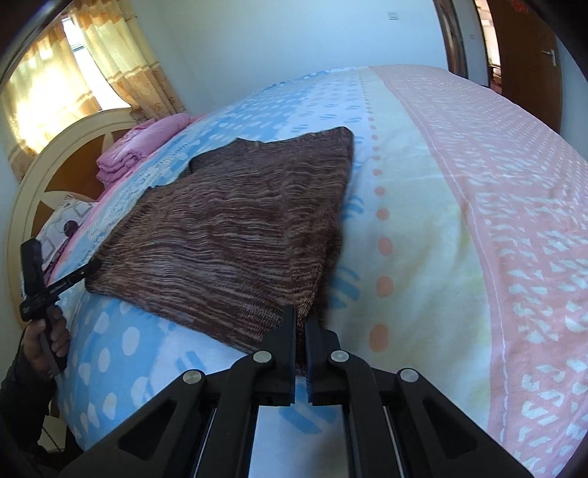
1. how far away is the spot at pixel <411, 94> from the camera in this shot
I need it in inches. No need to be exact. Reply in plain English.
Seen from the camera, the spot at pixel <411, 94> lies at a depth of 14 inches.
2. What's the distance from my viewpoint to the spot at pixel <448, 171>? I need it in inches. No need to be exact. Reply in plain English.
The spot at pixel <448, 171> is at a depth of 7 inches.
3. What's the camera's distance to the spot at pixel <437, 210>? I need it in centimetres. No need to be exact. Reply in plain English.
The z-distance from the camera to the spot at pixel <437, 210> is 15 centimetres.
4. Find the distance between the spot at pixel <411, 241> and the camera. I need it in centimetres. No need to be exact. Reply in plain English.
Seen from the camera, the spot at pixel <411, 241> lies at a depth of 14 centimetres.
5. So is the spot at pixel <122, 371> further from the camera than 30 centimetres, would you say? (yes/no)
No
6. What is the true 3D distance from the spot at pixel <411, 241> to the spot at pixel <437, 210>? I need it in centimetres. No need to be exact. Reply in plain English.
The actual distance between the spot at pixel <411, 241> and the spot at pixel <437, 210> is close to 4 centimetres.
